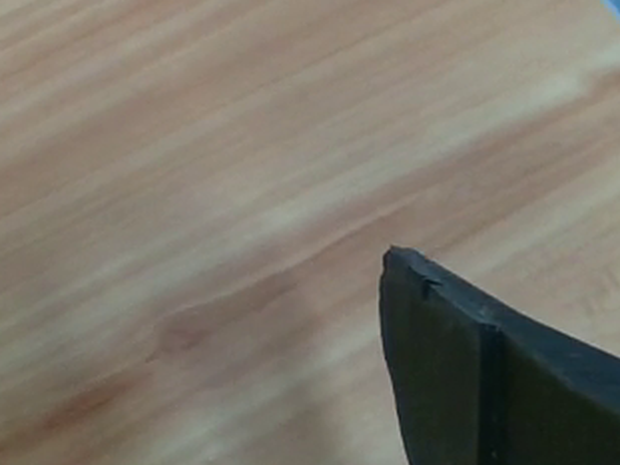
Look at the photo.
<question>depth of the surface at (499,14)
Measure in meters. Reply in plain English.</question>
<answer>The camera sees the surface at (499,14) at a depth of 0.236 meters.</answer>
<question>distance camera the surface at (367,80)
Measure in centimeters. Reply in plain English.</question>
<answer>The distance between the lens and the surface at (367,80) is 22.2 centimeters.</answer>
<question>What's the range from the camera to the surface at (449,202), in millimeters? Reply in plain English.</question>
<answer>The camera is separated from the surface at (449,202) by 218 millimeters.</answer>
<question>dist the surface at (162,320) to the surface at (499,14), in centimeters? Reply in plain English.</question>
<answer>Straight-line distance, the surface at (162,320) to the surface at (499,14): 12.1 centimeters.</answer>
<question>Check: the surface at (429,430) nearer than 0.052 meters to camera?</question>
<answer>no</answer>
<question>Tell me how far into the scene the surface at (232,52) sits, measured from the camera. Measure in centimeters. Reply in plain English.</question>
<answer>From where the picture was taken, the surface at (232,52) is about 21.6 centimeters away.</answer>
